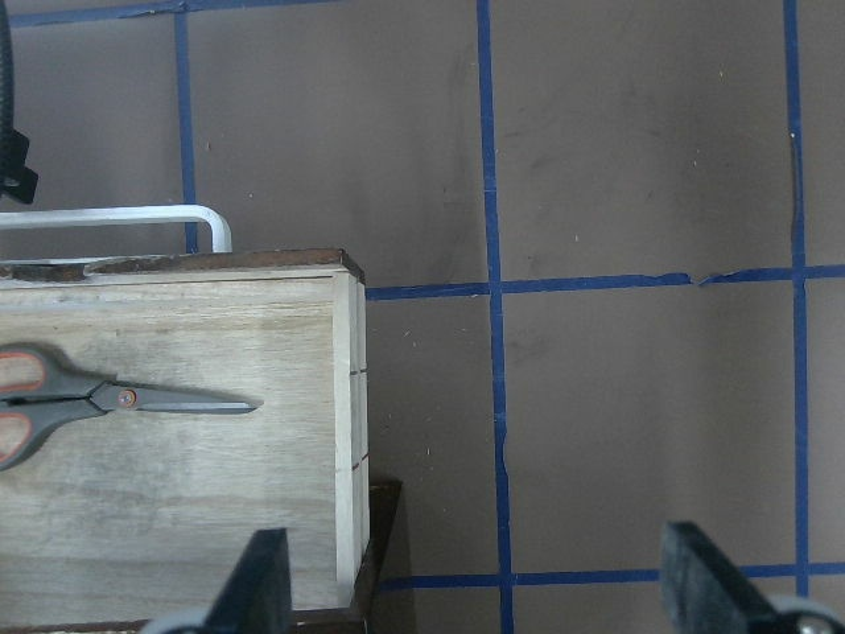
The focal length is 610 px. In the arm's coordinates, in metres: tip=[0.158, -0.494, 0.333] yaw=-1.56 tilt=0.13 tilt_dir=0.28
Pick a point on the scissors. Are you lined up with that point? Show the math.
Scissors: at (45, 395)
Where the gripper would land: (459, 398)
Offset right in the image ≈ -0.258 m
Offset up in the image ≈ 0.020 m
Image right, in the arm's axes = (cos(yaw), sin(yaw)) = (cos(-1.56), sin(-1.56)) = (0.011, -1.000)
Image up, in the arm's axes = (-sin(yaw), cos(yaw)) = (1.000, 0.011)
Move = offset right × image right + offset up × image up = -0.258 × (0.011, -1.000) + 0.020 × (1.000, 0.011) = (0.017, 0.258) m
Target = tip + move = (0.158, -0.494) + (0.017, 0.258) = (0.175, -0.236) m
Length of the move = √(0.017² + 0.258²) = 0.259 m
Lined up (within 0.02 m)? 0.259 ≥ 0.02, so no
